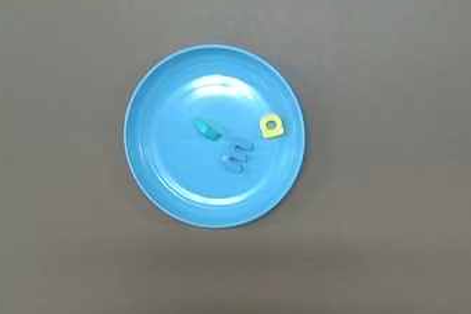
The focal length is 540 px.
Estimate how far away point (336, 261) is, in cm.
62.1
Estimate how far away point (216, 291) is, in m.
0.632
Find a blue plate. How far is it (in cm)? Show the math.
Location: (177, 167)
Edge pixels: (215, 45), (215, 228)
Size in pixels = 228 - 45 = 183 px
Physical size ≈ 19.9 cm
Depth = focal length * physical size / size in pixels = 540 * 19.9 / 183 = 58.7 cm
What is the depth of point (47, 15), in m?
0.593
